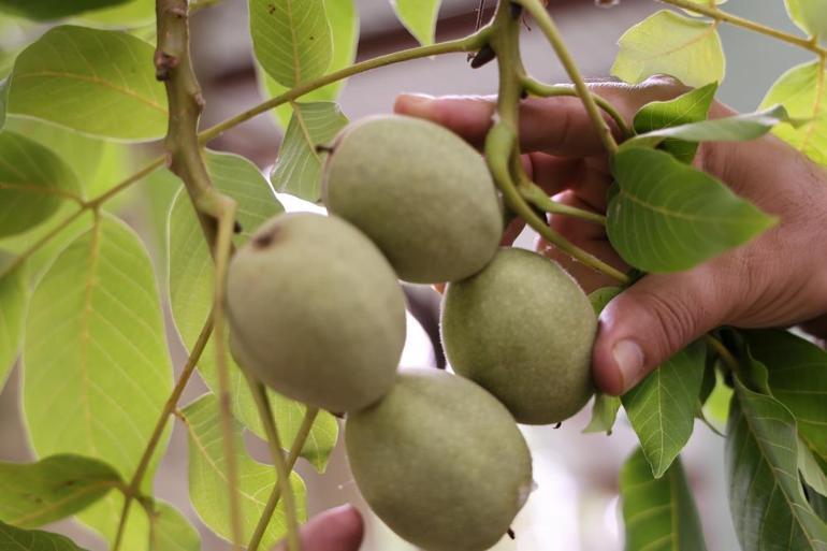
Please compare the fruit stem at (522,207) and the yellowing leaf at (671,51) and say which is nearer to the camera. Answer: the fruit stem
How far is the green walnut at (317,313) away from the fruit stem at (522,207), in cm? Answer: 7.3 centimeters
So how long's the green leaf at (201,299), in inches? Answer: 4.1 inches
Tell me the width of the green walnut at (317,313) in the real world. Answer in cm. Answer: 3.9 centimeters
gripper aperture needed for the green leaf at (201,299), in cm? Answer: 4.8 centimeters
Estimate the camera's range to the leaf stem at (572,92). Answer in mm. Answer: 379 millimeters
